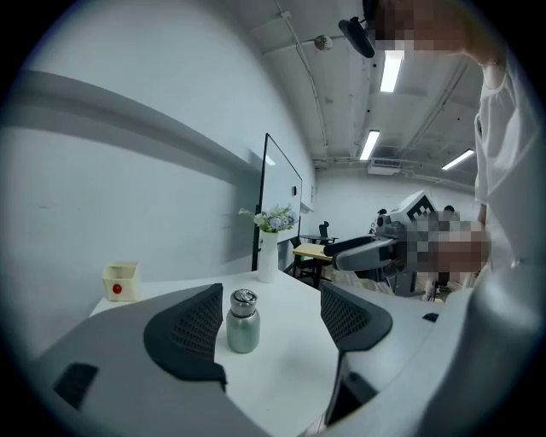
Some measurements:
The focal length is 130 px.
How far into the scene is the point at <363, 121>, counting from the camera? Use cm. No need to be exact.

213 centimetres or so.

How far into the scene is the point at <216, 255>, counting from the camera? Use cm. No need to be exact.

It's roughly 95 centimetres from the lens.

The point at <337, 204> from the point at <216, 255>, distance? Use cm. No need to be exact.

~436 centimetres

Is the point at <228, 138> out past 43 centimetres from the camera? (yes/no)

yes

